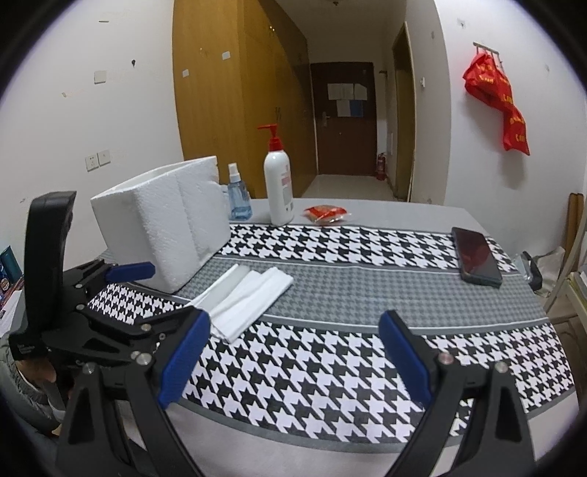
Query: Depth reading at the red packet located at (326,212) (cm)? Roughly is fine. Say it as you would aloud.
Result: Forty-three centimetres
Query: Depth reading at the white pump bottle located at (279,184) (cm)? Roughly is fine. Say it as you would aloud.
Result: Forty centimetres
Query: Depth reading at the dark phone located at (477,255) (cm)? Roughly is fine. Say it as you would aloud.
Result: Twenty-eight centimetres
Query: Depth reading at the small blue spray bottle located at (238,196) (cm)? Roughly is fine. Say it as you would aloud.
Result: Forty-seven centimetres
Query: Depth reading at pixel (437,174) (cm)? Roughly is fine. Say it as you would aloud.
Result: One hundred twenty-one centimetres
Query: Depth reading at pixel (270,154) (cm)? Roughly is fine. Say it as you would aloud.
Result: Thirty-nine centimetres
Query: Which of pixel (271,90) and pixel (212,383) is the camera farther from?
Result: Pixel (271,90)
